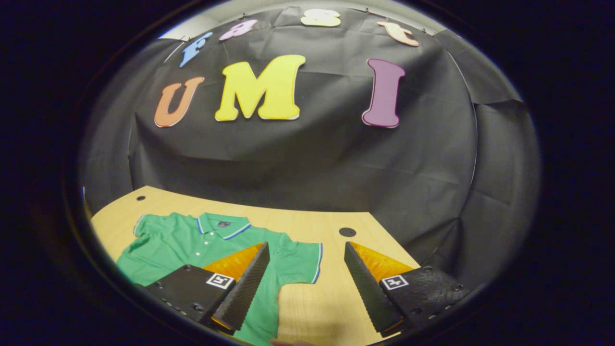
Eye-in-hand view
### Are the camera and the spot at (384, 161) separated by more than 20 centimetres?
yes

### How much distance separates the camera from the spot at (388, 126)?
44.8 centimetres

### How far off is the spot at (333, 205) from whoever took this picture?
57.7 centimetres

